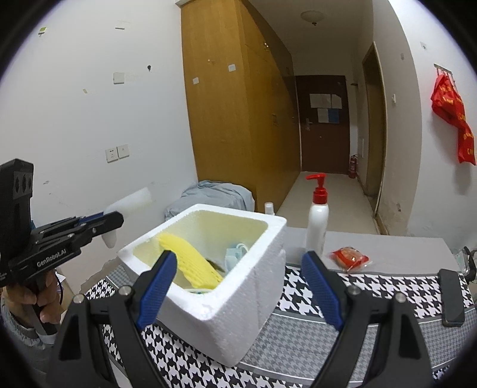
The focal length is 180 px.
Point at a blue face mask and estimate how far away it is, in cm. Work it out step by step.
Pixel: (235, 253)
Edges: (224, 265), (242, 243)
Size in pixels = sqrt((242 - 224)^2 + (265 - 243)^2) = 28 px
Physical size ≈ 4.6 cm
Depth = focal length * physical size / size in pixels = 180 * 4.6 / 28 = 29.6 cm
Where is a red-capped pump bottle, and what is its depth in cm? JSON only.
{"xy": [317, 218], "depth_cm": 30.2}
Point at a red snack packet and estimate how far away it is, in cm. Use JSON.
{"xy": [348, 257], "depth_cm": 33.3}
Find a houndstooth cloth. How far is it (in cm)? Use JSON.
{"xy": [373, 286], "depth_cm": 26.5}
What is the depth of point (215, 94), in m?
1.30
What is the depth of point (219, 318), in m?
0.13
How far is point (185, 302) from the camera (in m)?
0.13
